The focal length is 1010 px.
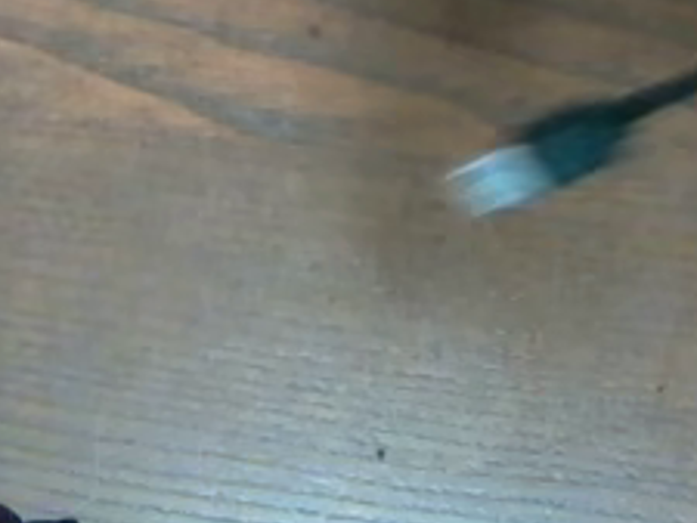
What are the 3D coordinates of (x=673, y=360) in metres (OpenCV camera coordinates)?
(0.078, 0.024, 0.234)

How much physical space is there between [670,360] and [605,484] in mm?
33

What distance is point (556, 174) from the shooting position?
0.783 ft

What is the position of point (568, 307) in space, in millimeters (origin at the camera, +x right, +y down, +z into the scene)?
(53, 11, 237)

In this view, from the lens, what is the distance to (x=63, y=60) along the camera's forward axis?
0.25 meters

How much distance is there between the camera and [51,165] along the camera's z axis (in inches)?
9.94

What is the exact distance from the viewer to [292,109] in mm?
247

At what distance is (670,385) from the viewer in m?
0.23

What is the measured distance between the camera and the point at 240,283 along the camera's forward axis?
246 millimetres

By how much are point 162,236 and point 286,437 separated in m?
0.06

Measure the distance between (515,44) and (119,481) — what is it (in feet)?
0.46

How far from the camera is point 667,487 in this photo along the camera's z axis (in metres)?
0.23

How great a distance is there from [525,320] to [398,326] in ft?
0.10

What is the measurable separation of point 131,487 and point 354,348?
61 mm

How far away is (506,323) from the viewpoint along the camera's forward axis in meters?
0.24

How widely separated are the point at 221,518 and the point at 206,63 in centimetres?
10.8

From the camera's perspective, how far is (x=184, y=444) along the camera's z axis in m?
0.25

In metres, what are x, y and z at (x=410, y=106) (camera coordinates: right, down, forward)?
(0.016, -0.038, 0.244)
